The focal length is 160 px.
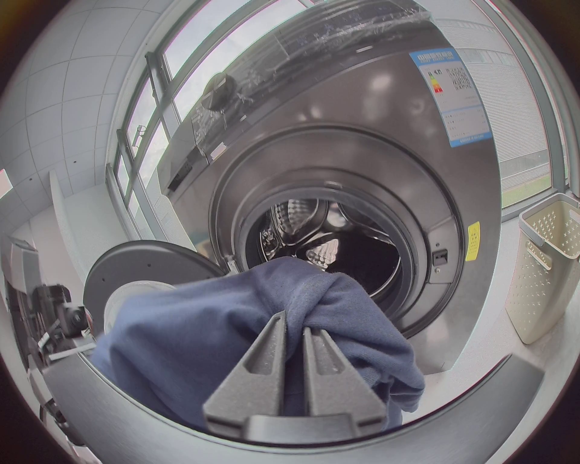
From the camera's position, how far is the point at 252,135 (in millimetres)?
186

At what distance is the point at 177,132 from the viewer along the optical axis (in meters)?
0.236

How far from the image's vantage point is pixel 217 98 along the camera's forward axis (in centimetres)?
16.5

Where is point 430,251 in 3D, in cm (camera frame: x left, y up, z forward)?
(-18.6, -2.6, 16.5)

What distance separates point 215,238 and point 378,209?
1.018 ft

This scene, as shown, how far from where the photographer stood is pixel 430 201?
14.1 centimetres

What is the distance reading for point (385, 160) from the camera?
146 millimetres

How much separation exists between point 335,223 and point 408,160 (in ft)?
1.202

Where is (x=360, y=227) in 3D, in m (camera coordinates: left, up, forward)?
(-0.222, 0.011, 0.469)

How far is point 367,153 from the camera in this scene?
0.494 ft

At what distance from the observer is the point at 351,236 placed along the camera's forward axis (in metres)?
0.492

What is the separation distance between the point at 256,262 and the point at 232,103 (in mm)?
304

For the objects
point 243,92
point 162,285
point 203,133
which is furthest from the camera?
point 162,285

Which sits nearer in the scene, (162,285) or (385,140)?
(385,140)

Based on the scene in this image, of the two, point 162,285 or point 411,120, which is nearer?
point 411,120

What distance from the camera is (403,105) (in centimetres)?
10.9

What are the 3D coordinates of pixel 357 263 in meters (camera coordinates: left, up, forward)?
(-0.209, -0.099, 0.459)

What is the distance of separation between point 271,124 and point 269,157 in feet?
0.144

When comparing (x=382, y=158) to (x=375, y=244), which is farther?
(x=375, y=244)

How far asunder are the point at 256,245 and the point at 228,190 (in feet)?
0.469

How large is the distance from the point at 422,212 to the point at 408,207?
0.020 metres

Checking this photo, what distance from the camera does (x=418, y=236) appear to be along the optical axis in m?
0.165

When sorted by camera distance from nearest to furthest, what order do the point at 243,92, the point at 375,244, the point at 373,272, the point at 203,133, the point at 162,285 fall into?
the point at 243,92 < the point at 203,133 < the point at 162,285 < the point at 373,272 < the point at 375,244
